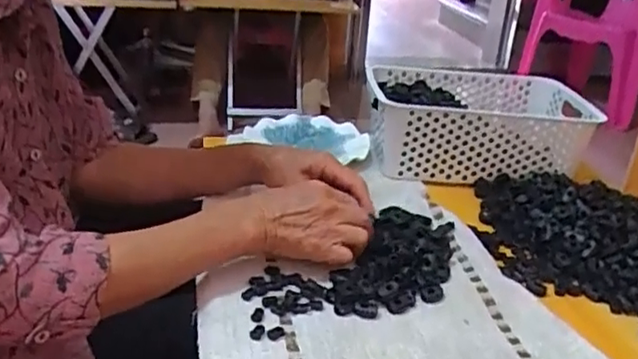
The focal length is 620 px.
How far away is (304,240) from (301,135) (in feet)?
1.00

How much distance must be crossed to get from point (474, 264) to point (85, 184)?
1.530 feet

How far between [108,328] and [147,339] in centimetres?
4.3

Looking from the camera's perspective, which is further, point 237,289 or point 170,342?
point 170,342

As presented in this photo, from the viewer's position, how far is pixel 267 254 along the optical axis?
0.61 metres

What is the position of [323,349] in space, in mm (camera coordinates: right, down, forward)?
(4, 147, 534)

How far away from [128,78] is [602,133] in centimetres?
169.9

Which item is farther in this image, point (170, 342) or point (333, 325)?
point (170, 342)

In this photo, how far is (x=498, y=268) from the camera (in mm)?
658

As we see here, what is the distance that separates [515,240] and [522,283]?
0.273ft

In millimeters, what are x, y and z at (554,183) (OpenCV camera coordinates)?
(296, 6, 778)

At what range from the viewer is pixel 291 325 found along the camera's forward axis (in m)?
0.56

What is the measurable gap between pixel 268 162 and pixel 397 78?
1.107 feet

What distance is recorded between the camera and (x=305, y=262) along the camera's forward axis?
613 millimetres

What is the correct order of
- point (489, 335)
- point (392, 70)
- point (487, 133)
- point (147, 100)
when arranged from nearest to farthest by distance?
point (489, 335) < point (487, 133) < point (392, 70) < point (147, 100)

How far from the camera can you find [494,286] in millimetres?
628

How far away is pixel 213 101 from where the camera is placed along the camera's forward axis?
192.2 cm

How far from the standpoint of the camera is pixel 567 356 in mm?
542

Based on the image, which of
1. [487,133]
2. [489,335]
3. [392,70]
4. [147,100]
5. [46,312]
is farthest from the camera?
[147,100]

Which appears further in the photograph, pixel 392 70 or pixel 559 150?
pixel 392 70

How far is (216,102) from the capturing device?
1923 millimetres

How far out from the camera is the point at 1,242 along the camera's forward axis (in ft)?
1.54

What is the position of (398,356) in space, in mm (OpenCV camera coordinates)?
(68, 150, 524)
